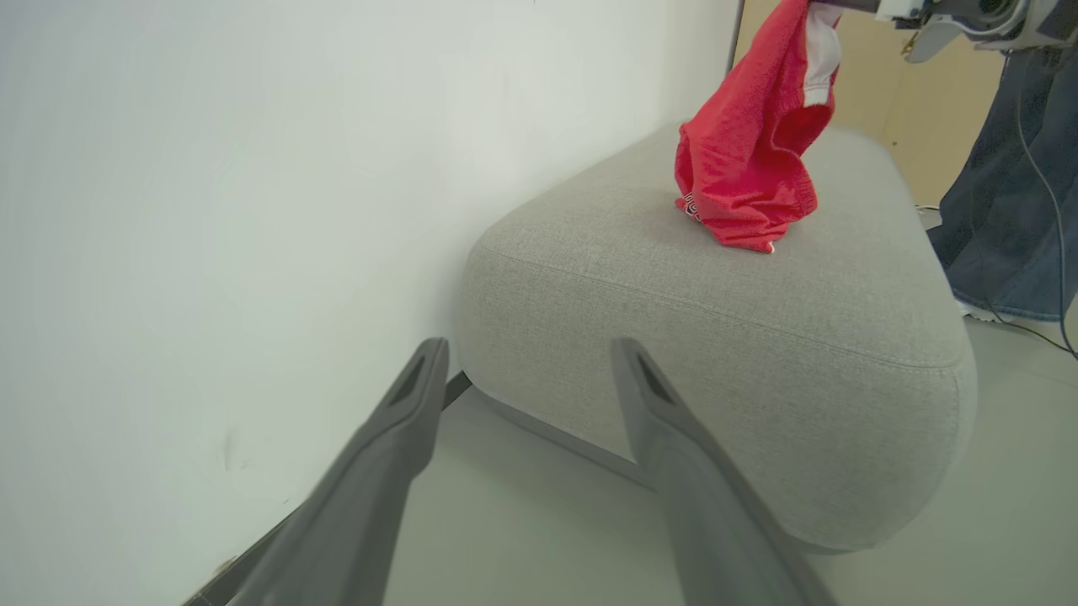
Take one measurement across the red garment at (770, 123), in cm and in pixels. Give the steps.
Physical size ≈ 11.0 cm
Edge pixels: (700, 111), (819, 132)
Size in pixels = √((819 − 700)² + (132 − 111)²) = 121 px
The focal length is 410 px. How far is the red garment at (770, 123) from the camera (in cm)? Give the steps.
Depth = focal length × physical size ÷ size in pixels = 410 × 11.0 ÷ 121 = 37.3 cm
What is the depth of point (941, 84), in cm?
131.4
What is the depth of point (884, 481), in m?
0.339
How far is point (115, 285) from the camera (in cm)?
30.3
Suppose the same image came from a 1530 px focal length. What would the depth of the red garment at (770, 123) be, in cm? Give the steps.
Depth = focal length × physical size ÷ size in pixels = 1530 × 11.0 ÷ 121 = 139.1 cm
